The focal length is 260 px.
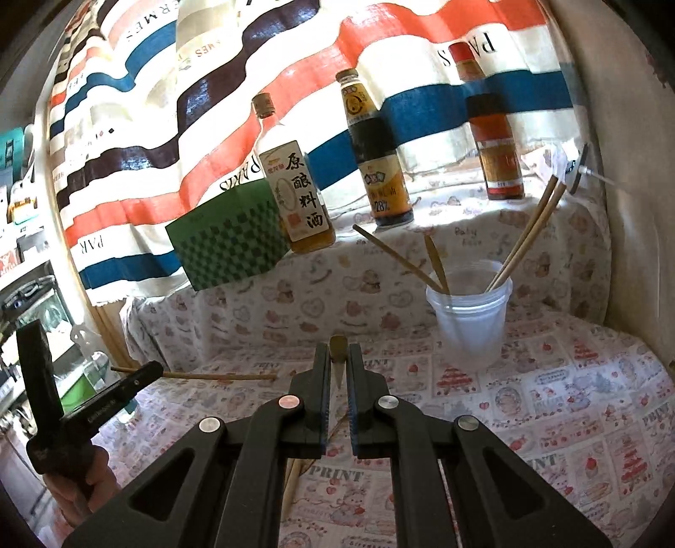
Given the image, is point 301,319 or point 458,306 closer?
point 458,306

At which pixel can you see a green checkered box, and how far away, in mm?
(228,244), 360 mm

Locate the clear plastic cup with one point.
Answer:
[471,318]

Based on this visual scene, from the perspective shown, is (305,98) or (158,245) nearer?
(305,98)

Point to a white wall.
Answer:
[633, 210]

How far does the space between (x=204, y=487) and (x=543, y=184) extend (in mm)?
512

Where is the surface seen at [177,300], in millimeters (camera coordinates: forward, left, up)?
(476, 339, -34)

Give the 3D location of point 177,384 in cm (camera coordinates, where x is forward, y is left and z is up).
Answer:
(45.5, 34.6, -21.8)

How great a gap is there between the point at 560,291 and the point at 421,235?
0.24 metres

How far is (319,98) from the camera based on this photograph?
31.3 cm

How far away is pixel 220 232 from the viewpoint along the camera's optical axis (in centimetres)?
35.2

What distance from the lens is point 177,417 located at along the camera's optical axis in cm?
32.1

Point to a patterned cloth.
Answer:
[569, 404]

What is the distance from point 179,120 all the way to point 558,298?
69.0 cm

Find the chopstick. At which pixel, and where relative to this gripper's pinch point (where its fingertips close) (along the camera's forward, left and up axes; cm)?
[220,377], offset (27.5, 20.9, -12.7)

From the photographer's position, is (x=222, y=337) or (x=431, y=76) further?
(x=222, y=337)

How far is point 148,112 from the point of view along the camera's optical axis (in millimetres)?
371

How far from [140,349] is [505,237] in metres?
0.88

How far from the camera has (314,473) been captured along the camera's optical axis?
0.20m

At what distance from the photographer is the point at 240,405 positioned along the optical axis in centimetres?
32.5

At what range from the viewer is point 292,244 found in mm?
379

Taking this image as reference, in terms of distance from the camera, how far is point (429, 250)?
0.687 feet
